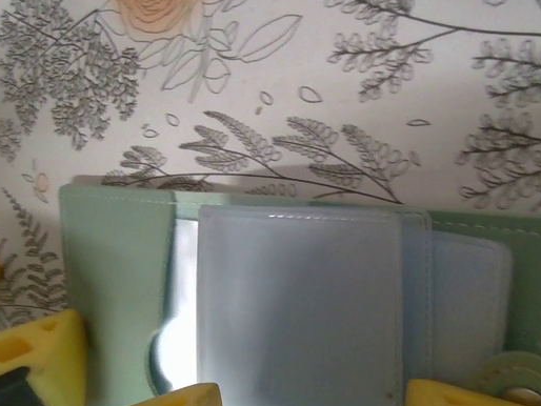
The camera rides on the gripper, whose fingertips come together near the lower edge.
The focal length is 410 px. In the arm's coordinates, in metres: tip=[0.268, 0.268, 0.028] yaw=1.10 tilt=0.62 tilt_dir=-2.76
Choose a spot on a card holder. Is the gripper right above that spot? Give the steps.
Card holder: pixel (301, 320)
Spot straight below the gripper: (329, 389)
Error right in the image ≈ -0.007 m
Error up in the image ≈ 0.016 m
Image right, in the arm's axes = (cos(yaw), sin(yaw)) = (cos(1.10), sin(1.10)) = (0.454, 0.891)
Image up, in the arm's axes = (-sin(yaw), cos(yaw)) = (-0.891, 0.454)
Move = error right × image right + error up × image up = -0.007 × (0.454, 0.891) + 0.016 × (-0.891, 0.454) = (-0.017, 0.001) m
Goal = tip + move = (0.268, 0.268) + (-0.017, 0.001) = (0.251, 0.269) m
Length of the move = √((-0.017)² + 0.001²) = 0.017 m
Lined up (within 0.02 m)? 0.017 < 0.02, so yes
